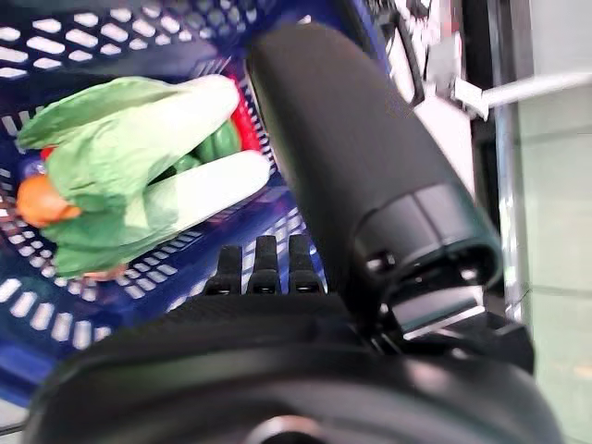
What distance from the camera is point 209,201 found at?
14.46 inches

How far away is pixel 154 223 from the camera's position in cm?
33.4

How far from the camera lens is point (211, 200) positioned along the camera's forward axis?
1.210 ft

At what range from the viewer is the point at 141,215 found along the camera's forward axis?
326 mm

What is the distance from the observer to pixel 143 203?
0.33 m

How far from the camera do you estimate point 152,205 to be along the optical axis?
0.33m

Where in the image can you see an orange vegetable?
(37, 199)

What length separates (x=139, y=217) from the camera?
325mm

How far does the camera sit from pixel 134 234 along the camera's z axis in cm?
32.4
